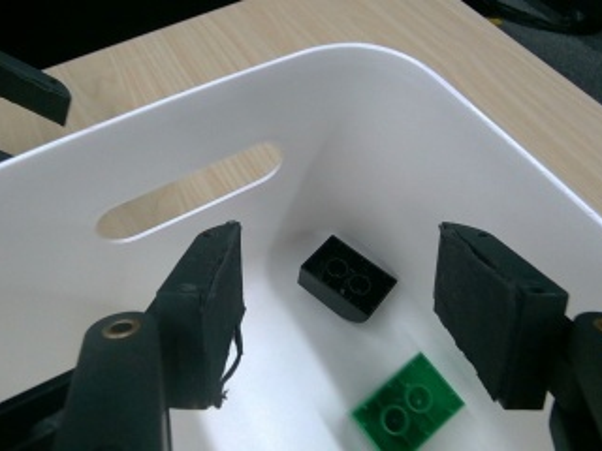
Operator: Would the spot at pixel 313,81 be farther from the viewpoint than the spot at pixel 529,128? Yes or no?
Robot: No
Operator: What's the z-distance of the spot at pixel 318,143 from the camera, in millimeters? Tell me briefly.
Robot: Close to 184mm.
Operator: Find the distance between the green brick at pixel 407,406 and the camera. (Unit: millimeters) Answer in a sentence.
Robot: I'd estimate 196mm.
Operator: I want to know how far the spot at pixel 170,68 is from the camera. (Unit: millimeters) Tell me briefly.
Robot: Depth: 362mm.
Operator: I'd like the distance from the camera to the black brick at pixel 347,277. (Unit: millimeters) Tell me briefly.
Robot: 233mm or so.
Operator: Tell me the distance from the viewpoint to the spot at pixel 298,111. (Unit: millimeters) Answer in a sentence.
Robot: I'd say 165mm.
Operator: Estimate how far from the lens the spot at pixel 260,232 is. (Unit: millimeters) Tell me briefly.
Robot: Depth: 223mm.
